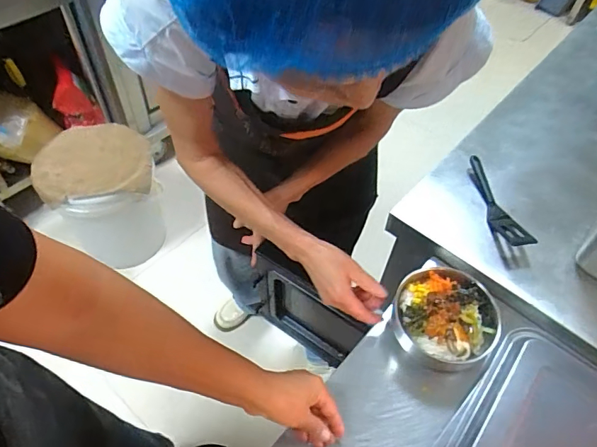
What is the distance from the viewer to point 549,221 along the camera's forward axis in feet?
2.350

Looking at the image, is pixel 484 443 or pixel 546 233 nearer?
pixel 484 443

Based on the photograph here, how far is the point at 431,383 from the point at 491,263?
0.210 m

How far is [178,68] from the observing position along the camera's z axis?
1.546 feet

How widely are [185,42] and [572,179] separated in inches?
26.99

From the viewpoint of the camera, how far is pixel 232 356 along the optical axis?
45.5 cm

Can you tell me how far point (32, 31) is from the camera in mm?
1393

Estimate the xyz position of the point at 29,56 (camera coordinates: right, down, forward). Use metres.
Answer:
(-0.849, -0.529, 1.458)

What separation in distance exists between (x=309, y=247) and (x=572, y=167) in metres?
0.539

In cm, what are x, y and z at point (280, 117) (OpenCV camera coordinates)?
(-2.2, -13.2, 56.2)

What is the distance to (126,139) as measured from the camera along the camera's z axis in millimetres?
1316

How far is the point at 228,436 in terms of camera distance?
1203mm

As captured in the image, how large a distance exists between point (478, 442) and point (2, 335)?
0.487 meters

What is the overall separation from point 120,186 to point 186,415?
64.8 cm

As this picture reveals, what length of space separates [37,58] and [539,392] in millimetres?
1618

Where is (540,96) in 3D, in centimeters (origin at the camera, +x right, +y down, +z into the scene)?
(50.2, -26.3, 91.7)

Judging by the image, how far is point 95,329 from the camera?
380 millimetres

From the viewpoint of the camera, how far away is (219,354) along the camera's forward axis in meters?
0.442

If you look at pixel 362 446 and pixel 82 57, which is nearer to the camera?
pixel 362 446

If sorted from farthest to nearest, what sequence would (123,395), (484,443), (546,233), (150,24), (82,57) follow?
1. (82,57)
2. (123,395)
3. (546,233)
4. (484,443)
5. (150,24)

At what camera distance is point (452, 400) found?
1.854ft

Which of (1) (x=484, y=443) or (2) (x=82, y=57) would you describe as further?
(2) (x=82, y=57)

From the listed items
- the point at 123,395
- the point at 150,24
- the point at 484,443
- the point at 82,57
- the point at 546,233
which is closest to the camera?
the point at 150,24
